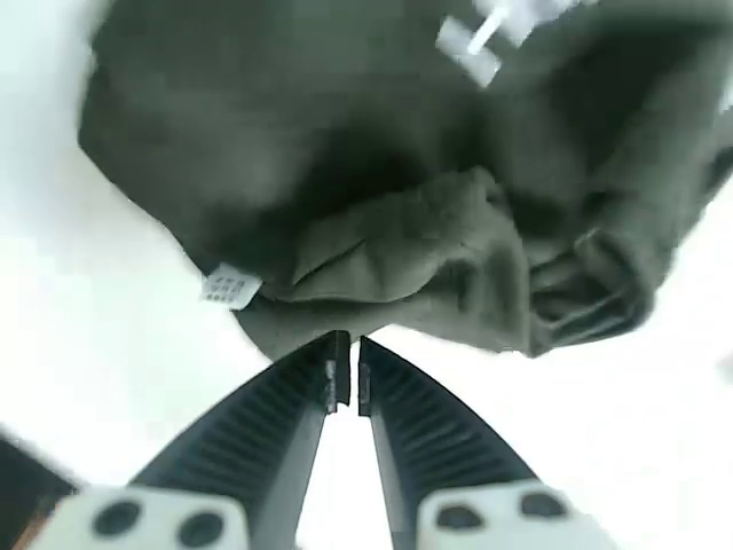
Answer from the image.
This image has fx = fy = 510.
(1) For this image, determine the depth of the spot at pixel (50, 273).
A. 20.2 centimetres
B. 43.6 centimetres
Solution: A. 20.2 centimetres
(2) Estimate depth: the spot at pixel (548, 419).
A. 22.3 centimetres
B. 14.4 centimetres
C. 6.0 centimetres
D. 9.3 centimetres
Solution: A. 22.3 centimetres
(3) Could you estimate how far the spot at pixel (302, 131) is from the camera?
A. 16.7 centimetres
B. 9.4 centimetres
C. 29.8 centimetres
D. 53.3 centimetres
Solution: A. 16.7 centimetres
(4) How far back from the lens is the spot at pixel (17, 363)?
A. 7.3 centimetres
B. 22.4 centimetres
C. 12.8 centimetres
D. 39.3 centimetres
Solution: B. 22.4 centimetres
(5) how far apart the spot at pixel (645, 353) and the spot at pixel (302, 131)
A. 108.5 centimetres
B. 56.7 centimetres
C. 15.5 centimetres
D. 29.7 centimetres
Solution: C. 15.5 centimetres
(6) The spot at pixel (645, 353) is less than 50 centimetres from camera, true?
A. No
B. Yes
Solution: B. Yes
